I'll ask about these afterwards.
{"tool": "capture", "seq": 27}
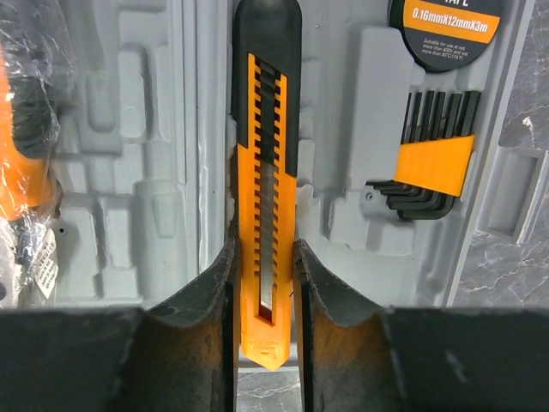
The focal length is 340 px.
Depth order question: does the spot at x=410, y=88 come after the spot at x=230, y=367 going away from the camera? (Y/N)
Y.
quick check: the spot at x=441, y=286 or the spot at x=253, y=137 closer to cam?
The spot at x=253, y=137.
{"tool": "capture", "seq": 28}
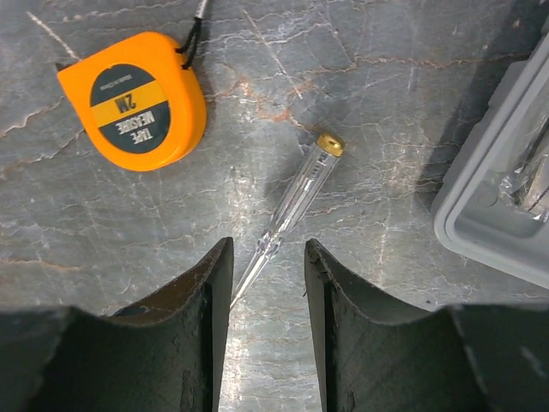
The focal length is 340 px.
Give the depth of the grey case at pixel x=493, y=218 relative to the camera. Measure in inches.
6.1 inches.
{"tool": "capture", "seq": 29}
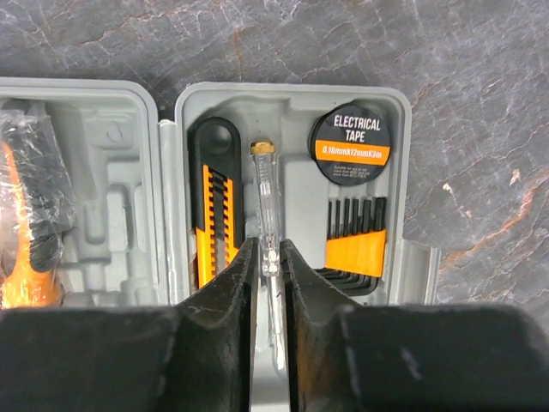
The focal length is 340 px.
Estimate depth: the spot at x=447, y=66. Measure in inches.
7.8 inches.
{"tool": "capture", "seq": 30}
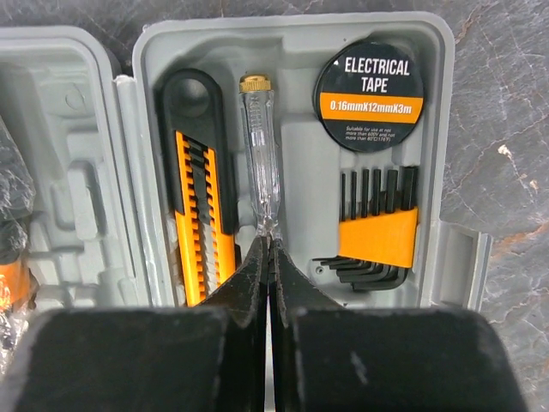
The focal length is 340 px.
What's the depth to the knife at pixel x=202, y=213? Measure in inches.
5.8 inches.
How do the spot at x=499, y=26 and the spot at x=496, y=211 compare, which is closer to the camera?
The spot at x=499, y=26.
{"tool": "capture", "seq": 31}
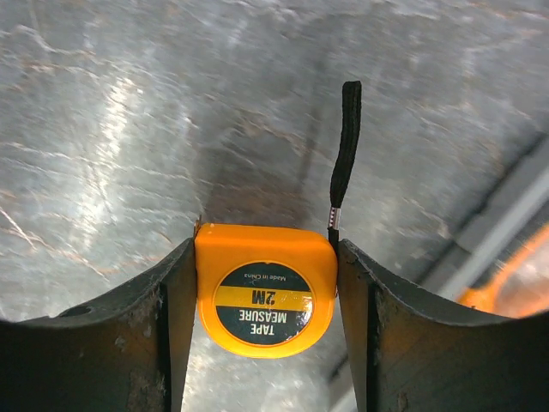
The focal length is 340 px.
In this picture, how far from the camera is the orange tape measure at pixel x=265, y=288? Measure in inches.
5.4 inches.
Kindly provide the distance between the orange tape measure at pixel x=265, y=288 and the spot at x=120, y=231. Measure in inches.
2.9 inches.
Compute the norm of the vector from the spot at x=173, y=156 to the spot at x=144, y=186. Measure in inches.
0.7 inches.
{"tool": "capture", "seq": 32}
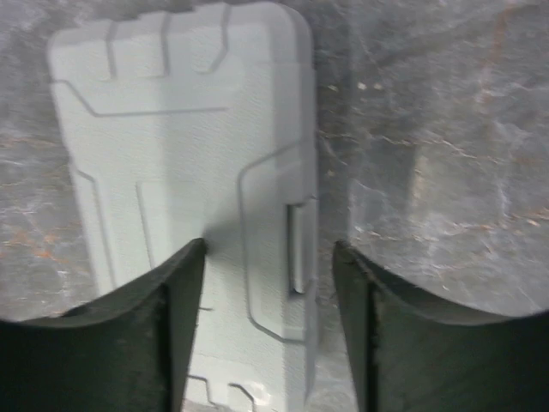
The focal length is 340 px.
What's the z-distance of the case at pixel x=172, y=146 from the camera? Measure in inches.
5.6 inches.
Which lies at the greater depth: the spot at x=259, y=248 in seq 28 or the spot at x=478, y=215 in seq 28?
The spot at x=259, y=248 in seq 28.
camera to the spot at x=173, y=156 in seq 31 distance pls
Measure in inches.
5.8 inches.
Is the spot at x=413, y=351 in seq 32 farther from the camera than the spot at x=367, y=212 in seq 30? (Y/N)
N.
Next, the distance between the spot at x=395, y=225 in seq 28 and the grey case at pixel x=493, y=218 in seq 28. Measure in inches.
1.7 inches.
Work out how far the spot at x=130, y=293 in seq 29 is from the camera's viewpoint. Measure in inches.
7.5 inches.
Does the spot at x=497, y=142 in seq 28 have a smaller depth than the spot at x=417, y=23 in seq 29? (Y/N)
Y.
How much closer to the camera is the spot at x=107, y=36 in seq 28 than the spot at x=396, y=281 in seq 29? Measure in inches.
1.2 inches.
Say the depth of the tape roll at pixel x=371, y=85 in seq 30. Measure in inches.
5.3 inches.
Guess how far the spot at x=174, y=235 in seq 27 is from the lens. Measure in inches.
6.0 inches.
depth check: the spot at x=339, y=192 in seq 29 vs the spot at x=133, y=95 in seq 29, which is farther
The spot at x=339, y=192 in seq 29.
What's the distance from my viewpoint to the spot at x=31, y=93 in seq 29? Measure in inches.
5.9 inches.
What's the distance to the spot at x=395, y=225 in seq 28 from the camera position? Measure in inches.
6.9 inches.
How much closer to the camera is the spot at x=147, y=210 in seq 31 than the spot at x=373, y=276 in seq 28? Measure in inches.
1.4 inches.
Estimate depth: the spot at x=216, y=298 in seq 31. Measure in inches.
5.4 inches.
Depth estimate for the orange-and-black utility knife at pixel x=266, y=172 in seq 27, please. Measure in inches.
5.4 inches.
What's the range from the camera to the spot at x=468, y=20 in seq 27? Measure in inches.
5.4 inches.
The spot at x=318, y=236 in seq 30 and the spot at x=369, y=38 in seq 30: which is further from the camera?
The spot at x=318, y=236 in seq 30.
